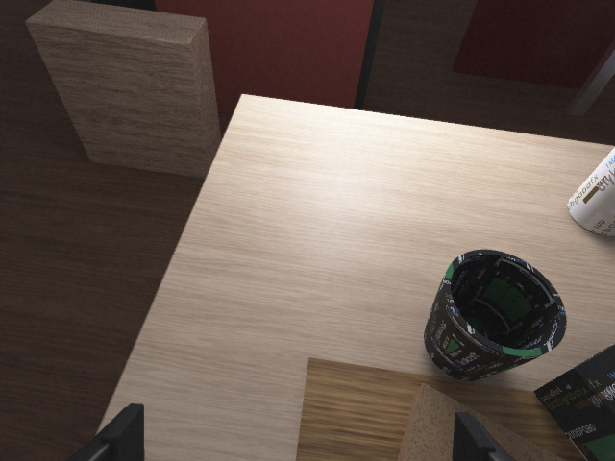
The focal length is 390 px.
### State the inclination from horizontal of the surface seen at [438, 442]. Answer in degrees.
10 degrees.

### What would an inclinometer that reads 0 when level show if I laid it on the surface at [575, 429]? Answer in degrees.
90 degrees.

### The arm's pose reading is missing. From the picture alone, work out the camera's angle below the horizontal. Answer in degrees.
51 degrees.

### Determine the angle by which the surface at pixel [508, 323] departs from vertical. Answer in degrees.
8 degrees.

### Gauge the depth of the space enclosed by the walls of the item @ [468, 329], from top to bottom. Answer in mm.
84 millimetres.

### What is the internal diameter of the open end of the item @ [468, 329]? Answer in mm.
79 millimetres.

